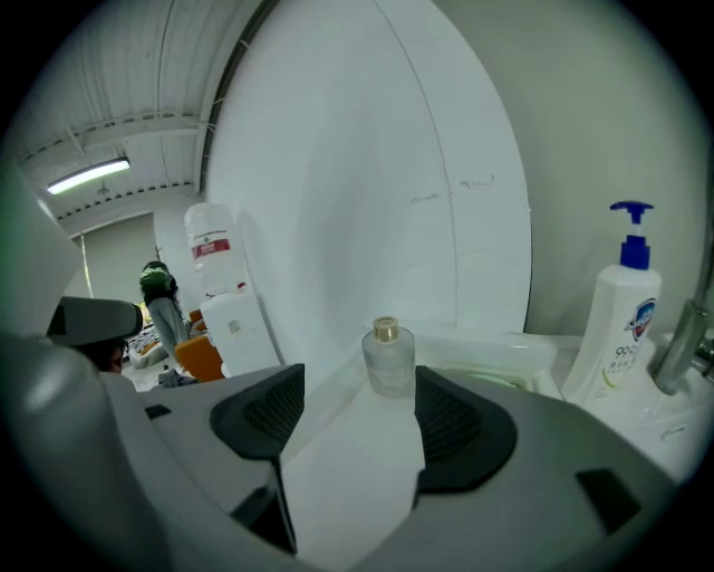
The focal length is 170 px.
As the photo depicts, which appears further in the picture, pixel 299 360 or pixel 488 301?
pixel 299 360

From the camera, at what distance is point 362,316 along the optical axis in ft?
1.193

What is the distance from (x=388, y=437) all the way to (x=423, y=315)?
0.599 ft

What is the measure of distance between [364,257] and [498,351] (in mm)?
264

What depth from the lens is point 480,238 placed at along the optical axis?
0.181 metres

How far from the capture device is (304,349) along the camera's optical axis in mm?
648

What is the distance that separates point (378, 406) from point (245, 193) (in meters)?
0.955

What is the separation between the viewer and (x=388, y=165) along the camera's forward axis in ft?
0.749

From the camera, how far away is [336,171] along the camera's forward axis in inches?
11.67

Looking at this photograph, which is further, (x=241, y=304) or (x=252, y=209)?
(x=241, y=304)

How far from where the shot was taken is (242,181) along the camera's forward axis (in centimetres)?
67.7

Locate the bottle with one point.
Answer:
(388, 356)

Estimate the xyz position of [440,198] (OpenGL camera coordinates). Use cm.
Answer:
(11.0, 11.7, -19.8)

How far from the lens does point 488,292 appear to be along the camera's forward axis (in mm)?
191

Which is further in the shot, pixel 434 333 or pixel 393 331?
pixel 434 333

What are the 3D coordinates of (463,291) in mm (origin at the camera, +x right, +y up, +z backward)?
(147, -7, -213)

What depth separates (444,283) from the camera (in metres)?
0.229

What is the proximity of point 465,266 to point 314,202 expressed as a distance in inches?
13.35
